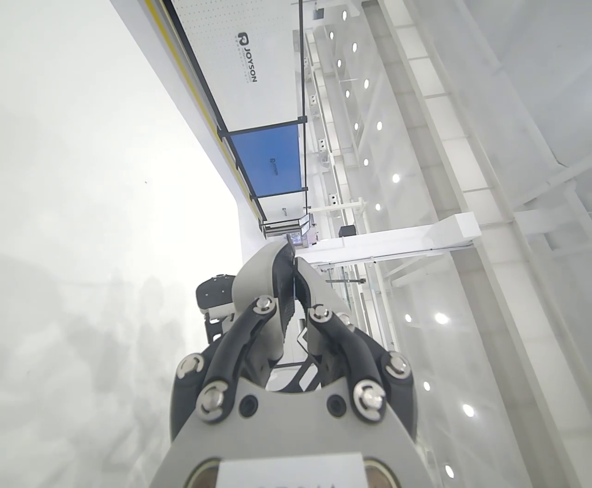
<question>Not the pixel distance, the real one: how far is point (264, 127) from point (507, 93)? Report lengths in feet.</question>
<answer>About 10.1 feet.</answer>
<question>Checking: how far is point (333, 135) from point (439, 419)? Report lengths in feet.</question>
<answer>About 21.9 feet.</answer>
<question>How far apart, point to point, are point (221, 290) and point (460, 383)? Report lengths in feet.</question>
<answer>About 15.3 feet.</answer>
